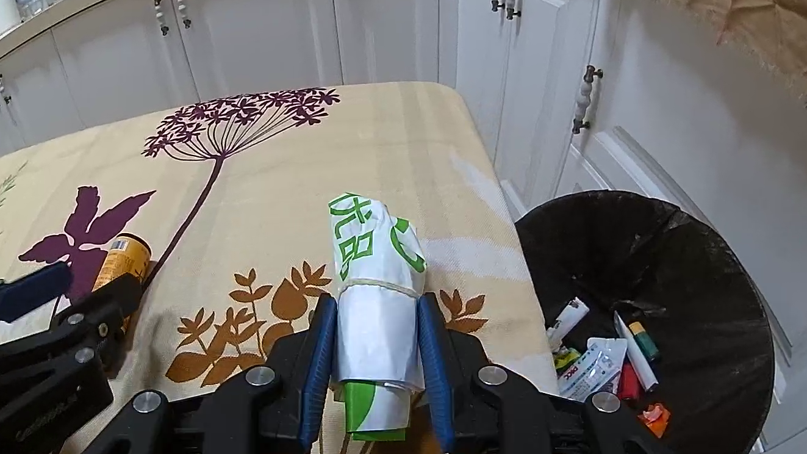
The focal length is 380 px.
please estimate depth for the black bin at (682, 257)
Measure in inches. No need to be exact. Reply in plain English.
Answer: In this image, the depth of the black bin at (682, 257) is roughly 11 in.
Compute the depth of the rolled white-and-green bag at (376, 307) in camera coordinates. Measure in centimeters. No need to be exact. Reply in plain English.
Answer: The camera is separated from the rolled white-and-green bag at (376, 307) by 11 cm.
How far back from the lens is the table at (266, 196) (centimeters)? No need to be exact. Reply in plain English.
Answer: The z-distance from the camera to the table at (266, 196) is 21 cm.
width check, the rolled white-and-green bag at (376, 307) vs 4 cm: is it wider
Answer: Nope
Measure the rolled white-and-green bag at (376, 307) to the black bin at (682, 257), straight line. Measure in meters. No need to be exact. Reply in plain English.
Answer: As the crow flies, the rolled white-and-green bag at (376, 307) to the black bin at (682, 257) is 0.34 m.
